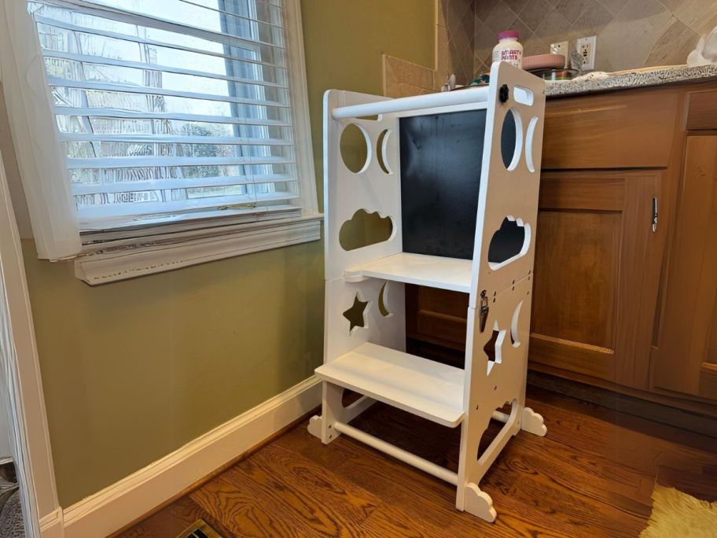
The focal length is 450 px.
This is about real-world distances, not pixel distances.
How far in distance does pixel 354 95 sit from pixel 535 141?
495 mm

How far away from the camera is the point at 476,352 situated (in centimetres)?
101

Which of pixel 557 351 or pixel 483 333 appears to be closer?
pixel 483 333

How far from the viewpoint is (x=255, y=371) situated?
1.28 metres

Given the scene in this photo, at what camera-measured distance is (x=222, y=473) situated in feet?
3.95

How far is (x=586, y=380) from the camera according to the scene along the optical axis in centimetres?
138

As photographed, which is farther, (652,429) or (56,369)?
(652,429)

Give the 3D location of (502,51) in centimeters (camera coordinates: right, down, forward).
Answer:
(49, -74, 153)

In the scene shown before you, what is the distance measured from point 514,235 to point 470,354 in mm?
440

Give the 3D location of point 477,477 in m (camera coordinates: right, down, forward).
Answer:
(0.29, 0.51, 1.09)

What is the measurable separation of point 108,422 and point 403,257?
2.92 feet

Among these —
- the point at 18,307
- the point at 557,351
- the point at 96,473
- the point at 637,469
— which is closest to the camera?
the point at 18,307

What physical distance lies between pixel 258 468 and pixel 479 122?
1143 mm

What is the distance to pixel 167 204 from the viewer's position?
1020 millimetres

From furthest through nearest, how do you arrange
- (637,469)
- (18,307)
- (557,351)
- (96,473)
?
(557,351) → (637,469) → (96,473) → (18,307)

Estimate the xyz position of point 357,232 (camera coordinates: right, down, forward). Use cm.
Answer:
(0, -12, 151)

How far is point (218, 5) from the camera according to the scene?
1098 millimetres

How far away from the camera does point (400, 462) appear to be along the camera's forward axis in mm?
1232

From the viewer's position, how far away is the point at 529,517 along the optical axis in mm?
1035

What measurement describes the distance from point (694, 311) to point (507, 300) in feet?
1.67

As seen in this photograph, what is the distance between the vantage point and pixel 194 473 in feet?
3.80

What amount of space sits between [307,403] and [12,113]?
3.49ft
